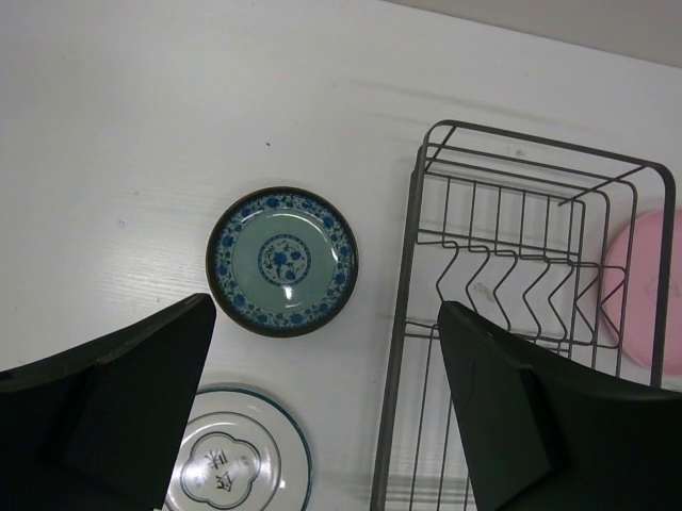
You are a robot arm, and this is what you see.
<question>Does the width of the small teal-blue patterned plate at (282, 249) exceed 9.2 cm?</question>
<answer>yes</answer>
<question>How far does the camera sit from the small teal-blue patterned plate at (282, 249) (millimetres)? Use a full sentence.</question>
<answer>From the viewpoint of this photo, the small teal-blue patterned plate at (282, 249) is 430 mm away.</answer>
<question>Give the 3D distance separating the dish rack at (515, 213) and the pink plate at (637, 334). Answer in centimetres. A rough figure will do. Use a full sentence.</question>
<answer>The distance of the dish rack at (515, 213) from the pink plate at (637, 334) is about 21 cm.</answer>
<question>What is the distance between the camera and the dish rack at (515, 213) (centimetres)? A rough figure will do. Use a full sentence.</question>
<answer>The dish rack at (515, 213) appears at a camera distance of 48 cm.</answer>
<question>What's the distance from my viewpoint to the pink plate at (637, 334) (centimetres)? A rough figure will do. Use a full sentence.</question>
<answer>The distance between the lens and the pink plate at (637, 334) is 50 cm.</answer>
